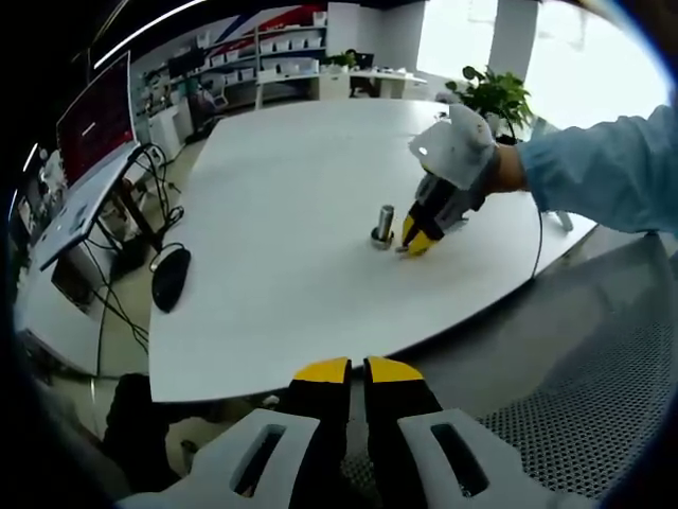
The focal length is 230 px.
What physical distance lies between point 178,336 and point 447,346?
37.3 centimetres

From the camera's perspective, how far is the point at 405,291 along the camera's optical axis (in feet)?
0.982

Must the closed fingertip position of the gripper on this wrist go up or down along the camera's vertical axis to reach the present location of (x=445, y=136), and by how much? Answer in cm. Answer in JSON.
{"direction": "up", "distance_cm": 16.2}

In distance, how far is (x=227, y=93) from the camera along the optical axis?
10.321 feet

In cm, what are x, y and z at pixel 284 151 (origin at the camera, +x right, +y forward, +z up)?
(-19.0, 55.1, 29.5)

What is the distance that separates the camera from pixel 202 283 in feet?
0.953

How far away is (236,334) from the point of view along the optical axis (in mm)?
249

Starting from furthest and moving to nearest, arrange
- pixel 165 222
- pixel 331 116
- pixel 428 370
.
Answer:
1. pixel 331 116
2. pixel 165 222
3. pixel 428 370

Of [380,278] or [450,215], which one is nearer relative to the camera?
[450,215]

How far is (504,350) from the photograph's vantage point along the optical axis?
0.243 m

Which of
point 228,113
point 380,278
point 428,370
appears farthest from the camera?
point 228,113

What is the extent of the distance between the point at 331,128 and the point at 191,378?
76.3cm

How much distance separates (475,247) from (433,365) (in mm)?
222

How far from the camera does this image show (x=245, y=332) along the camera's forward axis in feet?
0.826

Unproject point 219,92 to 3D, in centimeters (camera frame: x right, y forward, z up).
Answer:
(-270.0, 299.6, 333.2)

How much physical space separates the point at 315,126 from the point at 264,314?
67.0 centimetres

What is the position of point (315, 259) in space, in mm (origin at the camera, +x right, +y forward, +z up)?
(-56, 327, -2)

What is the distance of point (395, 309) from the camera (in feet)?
0.925

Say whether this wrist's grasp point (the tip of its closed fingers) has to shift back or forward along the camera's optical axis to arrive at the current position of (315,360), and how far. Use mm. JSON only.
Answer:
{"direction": "forward", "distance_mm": 114}

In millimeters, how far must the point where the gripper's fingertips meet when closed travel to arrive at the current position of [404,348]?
152

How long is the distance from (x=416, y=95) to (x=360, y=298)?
386.0 cm

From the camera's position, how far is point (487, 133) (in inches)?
5.79

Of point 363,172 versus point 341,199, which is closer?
point 341,199

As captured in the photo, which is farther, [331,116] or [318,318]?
[331,116]

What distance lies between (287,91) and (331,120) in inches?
168.26

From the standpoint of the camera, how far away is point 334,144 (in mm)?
578

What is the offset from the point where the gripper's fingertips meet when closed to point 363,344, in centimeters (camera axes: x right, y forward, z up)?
(1.5, 12.8, -5.2)
